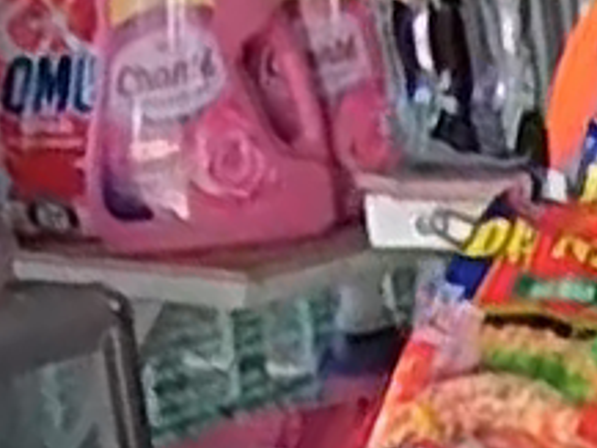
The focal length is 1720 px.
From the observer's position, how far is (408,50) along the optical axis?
2.881 ft

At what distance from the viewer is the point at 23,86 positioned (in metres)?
1.736

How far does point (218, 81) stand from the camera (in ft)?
5.463

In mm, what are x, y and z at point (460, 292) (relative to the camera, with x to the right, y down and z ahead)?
(60, 26, 638)

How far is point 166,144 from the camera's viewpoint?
1.656 metres

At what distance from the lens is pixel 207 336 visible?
252.9 cm

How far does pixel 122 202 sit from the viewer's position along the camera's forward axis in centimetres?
161.2

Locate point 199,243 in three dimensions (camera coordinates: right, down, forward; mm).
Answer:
(-92, 18, 1611)

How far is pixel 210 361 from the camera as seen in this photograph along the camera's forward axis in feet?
8.271

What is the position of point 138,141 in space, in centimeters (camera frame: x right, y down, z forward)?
(-15.0, -7.8, 163.3)

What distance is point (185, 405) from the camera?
251.7cm

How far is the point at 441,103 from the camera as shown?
2.907 ft
